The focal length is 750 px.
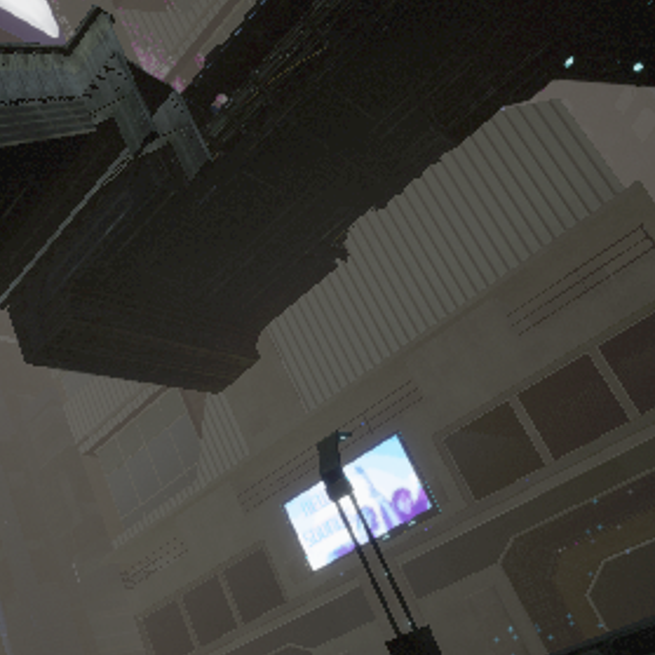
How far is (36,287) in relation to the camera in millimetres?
14320

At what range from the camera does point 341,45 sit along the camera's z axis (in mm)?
12529

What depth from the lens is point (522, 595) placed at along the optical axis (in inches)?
912

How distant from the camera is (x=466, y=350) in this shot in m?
25.6

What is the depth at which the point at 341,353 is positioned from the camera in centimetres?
2810

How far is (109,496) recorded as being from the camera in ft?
122

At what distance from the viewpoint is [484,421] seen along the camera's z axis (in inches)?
987

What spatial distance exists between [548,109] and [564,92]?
1808 inches

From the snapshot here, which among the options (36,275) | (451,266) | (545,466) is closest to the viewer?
(36,275)

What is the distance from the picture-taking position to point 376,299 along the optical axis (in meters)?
27.8

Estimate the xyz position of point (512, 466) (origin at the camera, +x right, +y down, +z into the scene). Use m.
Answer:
(5.64, 4.45, 24.32)

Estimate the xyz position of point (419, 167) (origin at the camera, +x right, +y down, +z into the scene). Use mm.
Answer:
(1655, -2981, 16318)

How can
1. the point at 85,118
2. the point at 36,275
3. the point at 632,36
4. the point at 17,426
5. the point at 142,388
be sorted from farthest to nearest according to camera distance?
the point at 17,426, the point at 142,388, the point at 36,275, the point at 632,36, the point at 85,118

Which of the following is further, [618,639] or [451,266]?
[451,266]

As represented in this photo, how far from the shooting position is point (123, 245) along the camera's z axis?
13719 millimetres

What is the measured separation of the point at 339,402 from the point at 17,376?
81.5ft

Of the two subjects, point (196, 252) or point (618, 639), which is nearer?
point (618, 639)

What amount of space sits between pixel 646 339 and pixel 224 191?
47.4 ft

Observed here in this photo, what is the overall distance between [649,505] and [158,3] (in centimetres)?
2982

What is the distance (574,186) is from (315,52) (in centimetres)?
1444

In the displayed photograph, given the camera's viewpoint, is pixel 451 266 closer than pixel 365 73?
No

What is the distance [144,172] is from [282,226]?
3.32 meters

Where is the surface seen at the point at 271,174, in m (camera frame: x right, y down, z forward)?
(-1.10, -2.60, 14.16)
